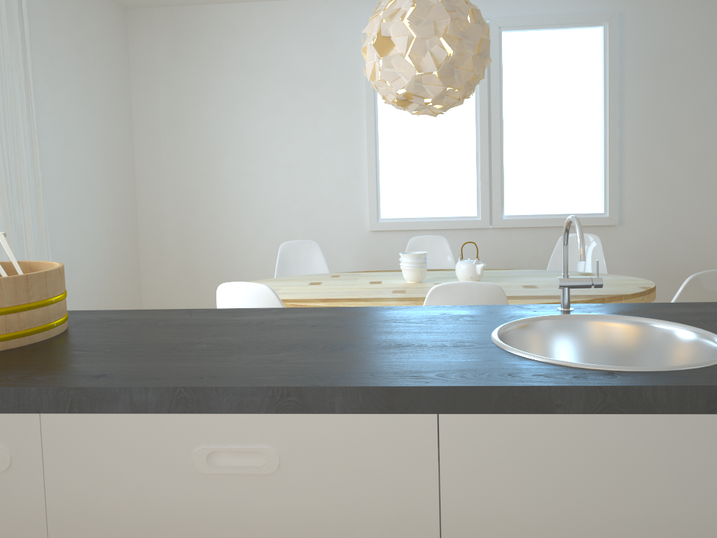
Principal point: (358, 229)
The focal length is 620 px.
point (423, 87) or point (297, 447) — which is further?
point (423, 87)

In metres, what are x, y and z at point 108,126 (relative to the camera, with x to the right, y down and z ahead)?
(-1.84, -0.76, 4.58)

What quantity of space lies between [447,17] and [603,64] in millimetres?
2359

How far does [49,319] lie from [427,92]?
2.07 m

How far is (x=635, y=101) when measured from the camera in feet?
15.3

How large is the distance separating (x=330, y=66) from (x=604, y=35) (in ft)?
6.78

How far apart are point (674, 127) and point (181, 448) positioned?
4.69 m

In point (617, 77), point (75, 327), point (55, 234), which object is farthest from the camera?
point (617, 77)

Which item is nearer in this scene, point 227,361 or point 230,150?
point 227,361

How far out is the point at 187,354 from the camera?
1098 mm

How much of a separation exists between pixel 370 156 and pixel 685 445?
13.3 ft

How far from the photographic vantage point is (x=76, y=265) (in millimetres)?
4091

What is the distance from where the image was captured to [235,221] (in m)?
4.96

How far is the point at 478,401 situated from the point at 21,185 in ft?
10.7

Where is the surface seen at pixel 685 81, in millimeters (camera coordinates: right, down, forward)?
(2434, -1104, 4618)

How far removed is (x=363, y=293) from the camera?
300 centimetres

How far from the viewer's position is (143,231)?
198 inches

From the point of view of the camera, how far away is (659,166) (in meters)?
4.68

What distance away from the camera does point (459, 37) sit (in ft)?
9.17

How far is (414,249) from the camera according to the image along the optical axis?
418cm

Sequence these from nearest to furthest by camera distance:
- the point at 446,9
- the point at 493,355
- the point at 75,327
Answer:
the point at 493,355
the point at 75,327
the point at 446,9

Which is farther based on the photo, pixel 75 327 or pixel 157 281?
pixel 157 281

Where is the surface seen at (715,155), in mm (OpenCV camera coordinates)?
(2671, -559, 4640)
